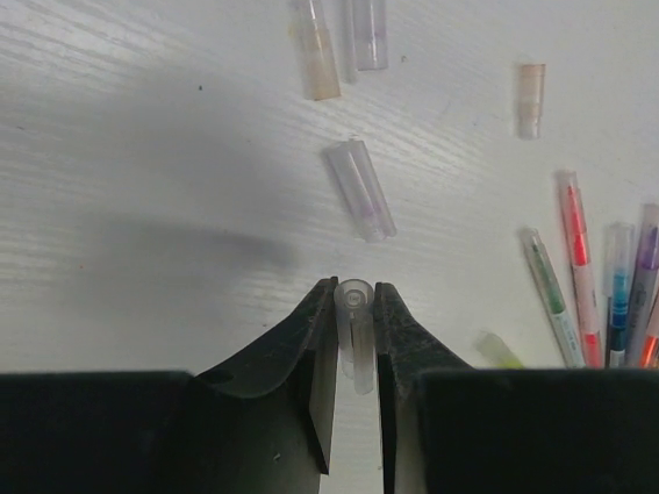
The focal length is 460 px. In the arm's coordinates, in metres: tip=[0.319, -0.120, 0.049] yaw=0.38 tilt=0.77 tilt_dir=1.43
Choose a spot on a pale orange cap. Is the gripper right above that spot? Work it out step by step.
Pale orange cap: at (316, 50)
Spot straight below the gripper: (319, 260)
Offset right in the picture ≈ 0.000 m
Offset up in the picture ≈ 0.079 m
Picture right, in the arm's axes = (cos(yaw), sin(yaw)) = (cos(0.38), sin(0.38)) = (0.929, 0.371)
Picture up, in the arm's axes = (-sin(yaw), cos(yaw)) = (-0.371, 0.929)
Move = offset right * picture right + offset up * picture up = 0.000 * (0.929, 0.371) + 0.079 * (-0.371, 0.929) = (-0.029, 0.073) m
New position = tip + move = (0.319, -0.120) + (-0.029, 0.073) = (0.290, -0.047) m
Distance to move = sqrt((-0.029)^2 + 0.073^2) = 0.079 m
Lined up (within 0.02 m)? 0.079 >= 0.02, so no
